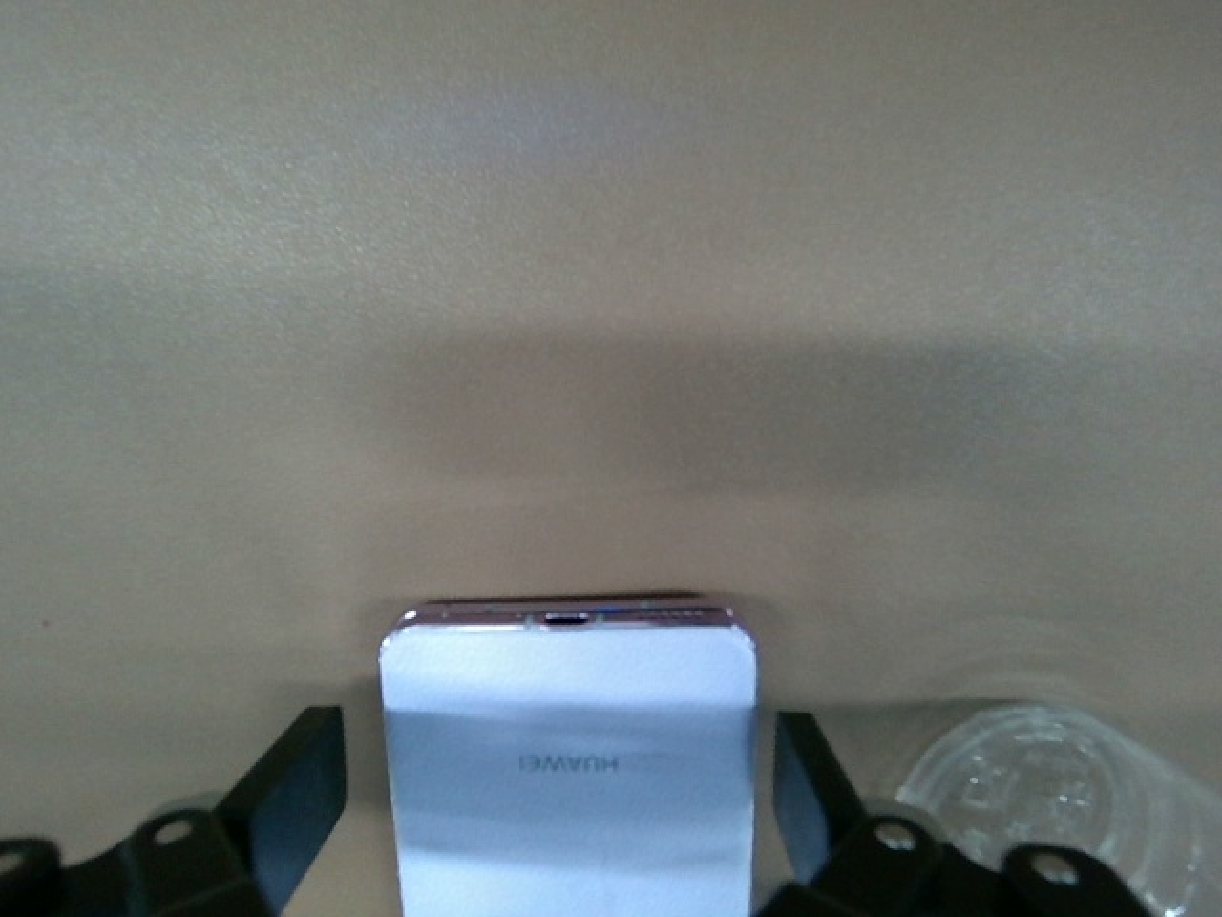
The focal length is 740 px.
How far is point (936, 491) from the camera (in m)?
0.16
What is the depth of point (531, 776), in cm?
15.0
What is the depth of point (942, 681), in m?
0.17
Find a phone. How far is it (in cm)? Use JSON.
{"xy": [568, 755], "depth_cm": 14.9}
